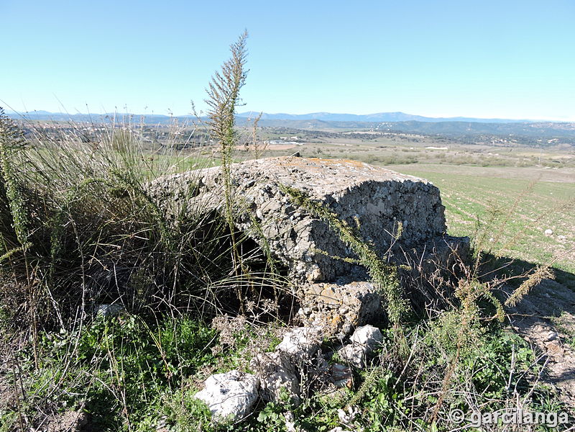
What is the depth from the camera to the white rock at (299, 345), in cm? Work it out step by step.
Edges: (276, 346), (320, 346)
Actual span across the line of sight ≈ 36.3 cm
Span in the image = 320 − 276 = 44 px
Focal length ≈ 340 px
Depth = focal length × actual span ÷ span in the image = 340 × 36.3 ÷ 44 = 280.5 cm
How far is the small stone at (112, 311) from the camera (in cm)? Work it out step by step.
Edges: (95, 311), (125, 309)
Actual span across the line of sight ≈ 26.6 cm
Span in the image = √((125 − 95)² + (311 − 309)²) = 30 px
Depth = focal length × actual span ÷ span in the image = 340 × 26.6 ÷ 30 = 301.5 cm
